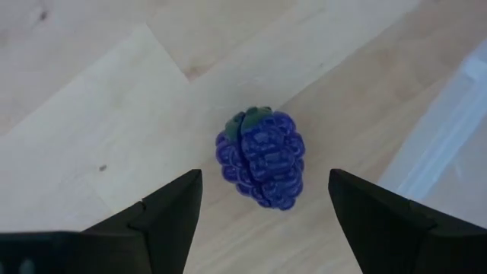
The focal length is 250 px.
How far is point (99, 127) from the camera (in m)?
0.161
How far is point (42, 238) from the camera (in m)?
0.034
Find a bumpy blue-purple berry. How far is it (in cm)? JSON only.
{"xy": [261, 158], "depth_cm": 12.1}
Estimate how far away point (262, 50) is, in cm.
15.5
